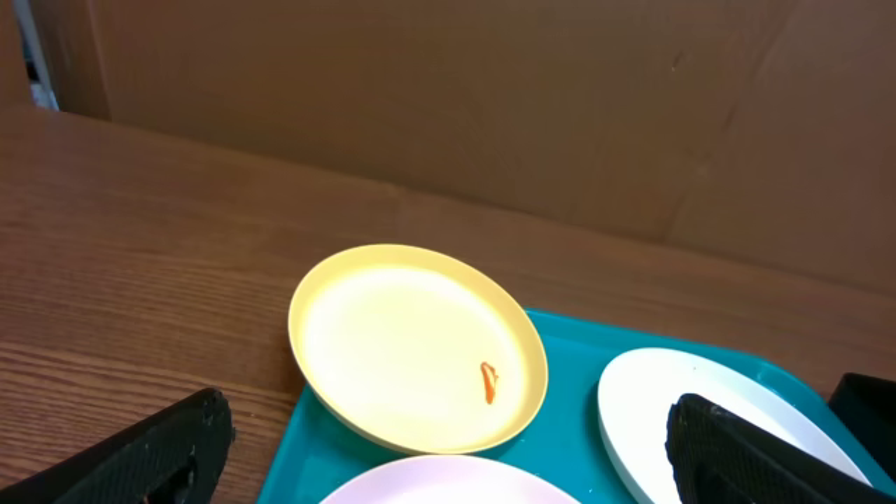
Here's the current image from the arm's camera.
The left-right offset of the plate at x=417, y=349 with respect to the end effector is 0.023 m left.
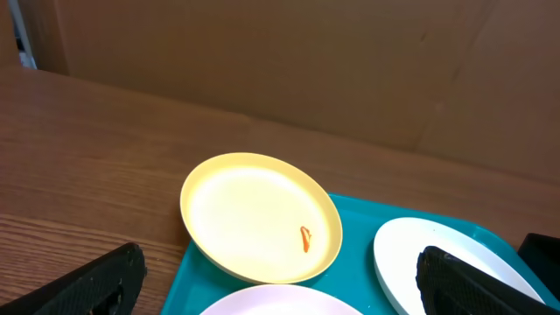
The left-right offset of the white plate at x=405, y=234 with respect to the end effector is 0.159 m right.
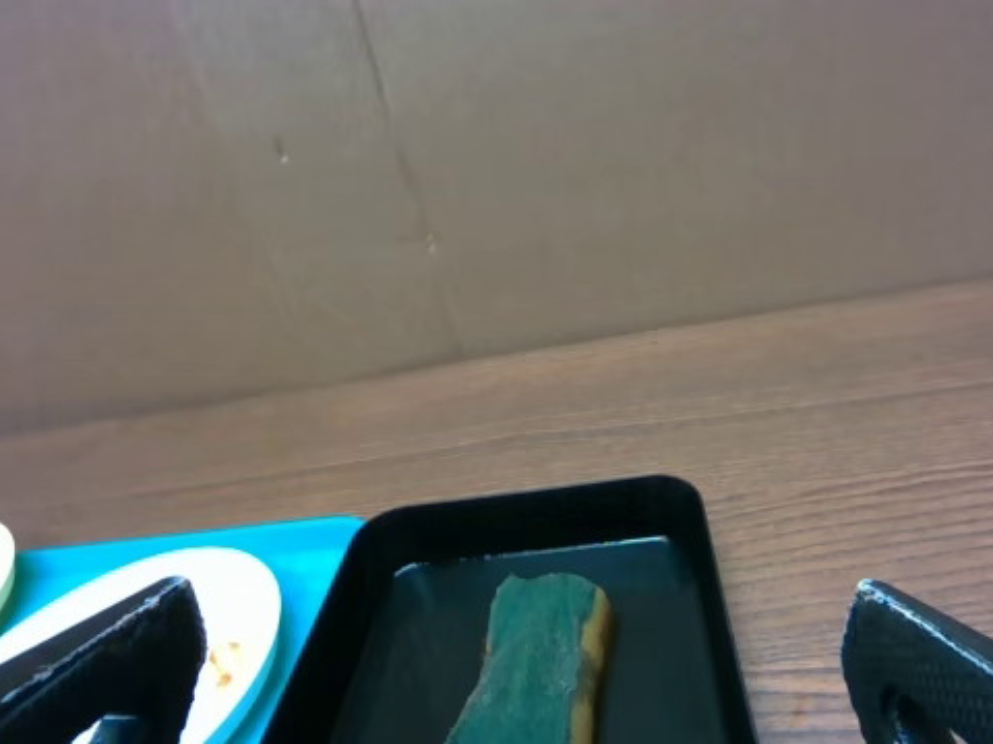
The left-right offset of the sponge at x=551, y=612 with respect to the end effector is 0.013 m right.
